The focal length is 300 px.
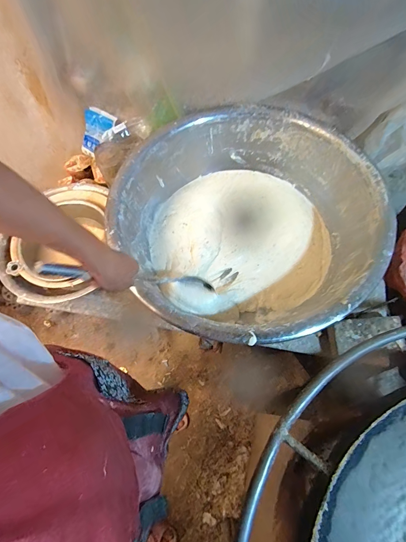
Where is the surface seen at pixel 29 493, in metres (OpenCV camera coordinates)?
(-0.101, 0.129, 0.169)

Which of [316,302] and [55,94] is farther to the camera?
[55,94]

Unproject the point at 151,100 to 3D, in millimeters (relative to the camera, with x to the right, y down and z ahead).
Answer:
(-135, -451, 803)

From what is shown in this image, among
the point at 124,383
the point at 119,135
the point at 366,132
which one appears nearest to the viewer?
the point at 124,383

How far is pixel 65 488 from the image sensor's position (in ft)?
0.615

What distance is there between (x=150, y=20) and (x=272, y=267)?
0.609 meters

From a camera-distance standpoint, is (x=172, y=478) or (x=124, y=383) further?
(x=172, y=478)

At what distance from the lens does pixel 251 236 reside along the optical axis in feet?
2.581

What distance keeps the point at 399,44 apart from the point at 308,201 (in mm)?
359

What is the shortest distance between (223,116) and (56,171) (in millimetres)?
740

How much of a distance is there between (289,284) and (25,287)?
62.4cm

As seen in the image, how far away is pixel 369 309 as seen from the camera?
713mm

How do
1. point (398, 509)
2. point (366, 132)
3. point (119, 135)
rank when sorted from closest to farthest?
1. point (398, 509)
2. point (366, 132)
3. point (119, 135)

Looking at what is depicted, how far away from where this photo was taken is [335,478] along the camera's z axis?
0.402 m

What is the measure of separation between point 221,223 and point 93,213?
33.6 centimetres

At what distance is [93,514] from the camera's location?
19.6 centimetres

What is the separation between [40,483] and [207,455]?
1.140 m

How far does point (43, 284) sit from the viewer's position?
0.681m

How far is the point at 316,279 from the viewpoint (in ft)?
2.385

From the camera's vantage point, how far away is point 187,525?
103.9 centimetres

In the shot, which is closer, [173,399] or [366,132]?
[173,399]

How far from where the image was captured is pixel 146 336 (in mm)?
1348

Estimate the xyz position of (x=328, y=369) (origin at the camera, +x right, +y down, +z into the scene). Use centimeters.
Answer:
(21.2, 16.6, 49.3)
